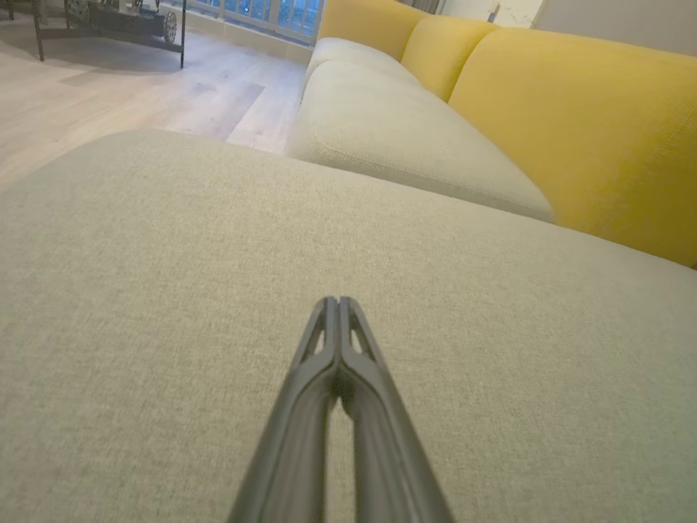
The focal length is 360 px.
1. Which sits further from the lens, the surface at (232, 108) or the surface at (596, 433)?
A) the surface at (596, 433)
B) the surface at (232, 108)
B) the surface at (232, 108)
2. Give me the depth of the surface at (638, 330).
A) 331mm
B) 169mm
A) 331mm
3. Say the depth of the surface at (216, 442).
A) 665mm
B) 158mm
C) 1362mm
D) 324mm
B) 158mm
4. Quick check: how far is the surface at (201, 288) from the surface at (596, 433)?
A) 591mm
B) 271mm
B) 271mm
